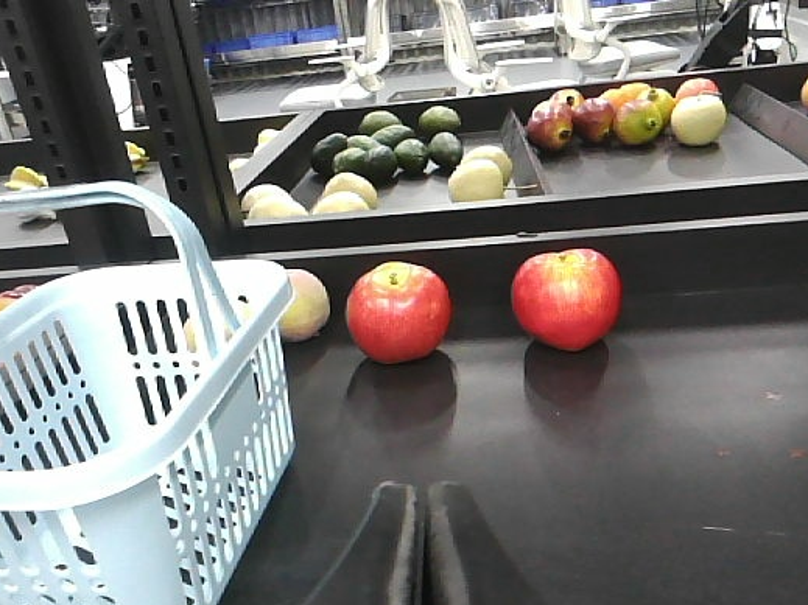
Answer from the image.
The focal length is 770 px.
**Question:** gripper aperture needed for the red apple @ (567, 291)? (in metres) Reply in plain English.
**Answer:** The width of the red apple @ (567, 291) is 0.09m.

